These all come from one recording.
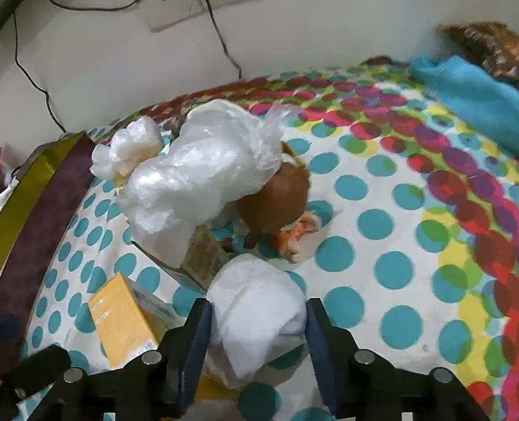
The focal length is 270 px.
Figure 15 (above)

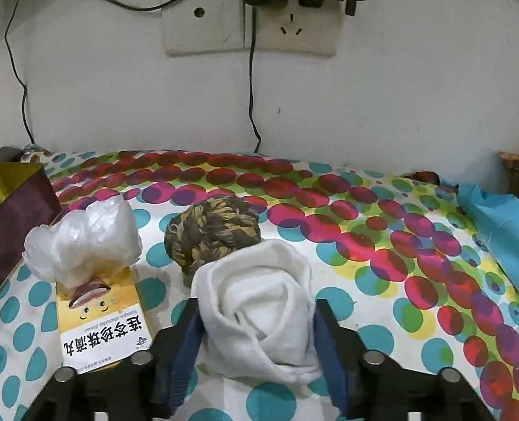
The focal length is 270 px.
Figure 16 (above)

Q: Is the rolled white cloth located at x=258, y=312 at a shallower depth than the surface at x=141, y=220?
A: Yes
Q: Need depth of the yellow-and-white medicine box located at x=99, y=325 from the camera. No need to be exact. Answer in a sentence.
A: The depth at the yellow-and-white medicine box located at x=99, y=325 is 10 centimetres.
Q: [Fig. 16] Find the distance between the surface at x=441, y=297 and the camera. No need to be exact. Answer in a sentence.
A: Seen from the camera, the surface at x=441, y=297 lies at a depth of 15 centimetres.
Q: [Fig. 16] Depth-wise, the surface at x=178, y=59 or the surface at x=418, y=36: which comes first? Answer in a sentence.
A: Checking the surface at x=178, y=59 against the surface at x=418, y=36, the one with less depth is the surface at x=418, y=36.
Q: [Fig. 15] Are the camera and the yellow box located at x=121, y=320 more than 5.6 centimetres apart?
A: Yes
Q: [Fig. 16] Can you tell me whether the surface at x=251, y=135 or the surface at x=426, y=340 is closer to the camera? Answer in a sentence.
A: Checking the surface at x=251, y=135 against the surface at x=426, y=340, the one with less depth is the surface at x=426, y=340.
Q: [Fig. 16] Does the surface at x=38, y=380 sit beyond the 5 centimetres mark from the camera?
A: Yes
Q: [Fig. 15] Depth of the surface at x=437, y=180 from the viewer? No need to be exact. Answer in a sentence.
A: Measured from the camera, the surface at x=437, y=180 is 17 centimetres away.
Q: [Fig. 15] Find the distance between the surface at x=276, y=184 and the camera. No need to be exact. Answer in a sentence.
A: The surface at x=276, y=184 lies at roughly 13 centimetres from the camera.
